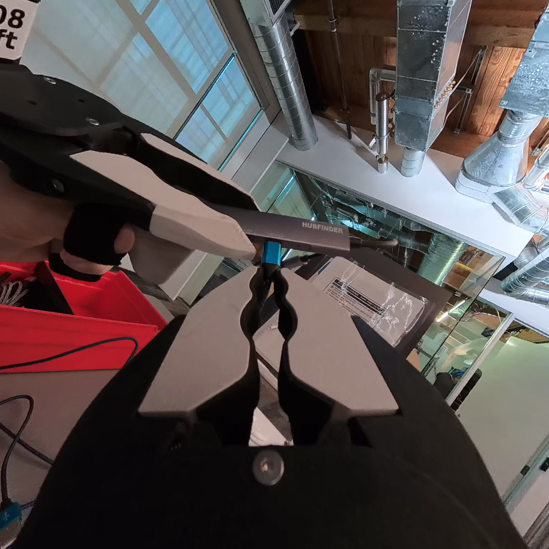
- depth of the blue usb-c plug at (270, 252)
Tell me briefly.
- About 5.8 inches.
- Is the hub at (297, 233) less than 3.2 inches away from where the picture was taken?
- No
- Range to the spot at pixel (304, 32)? Answer in a sentence.
- Its depth is about 117.4 inches.
- What distance is the blue usb plug at (7, 519) from the camera at? Answer in a sentence.
- It's 7.3 inches away.
- How far away from the viewer does the red bin at (44, 327) sit? Tell me briefly.
- 12.1 inches, roughly.
- How far away does the spot at pixel (104, 212) sit from the point where this was shot? Tell me briefly.
- Roughly 4.9 inches.
- Is the spot at pixel (271, 179) at a shallower depth than the spot at pixel (61, 257)?
- No
- Find how much deeper the spot at pixel (196, 147) is than the spot at pixel (315, 411) in this image. Tell me briefly.
- Roughly 124.4 inches farther from the camera.
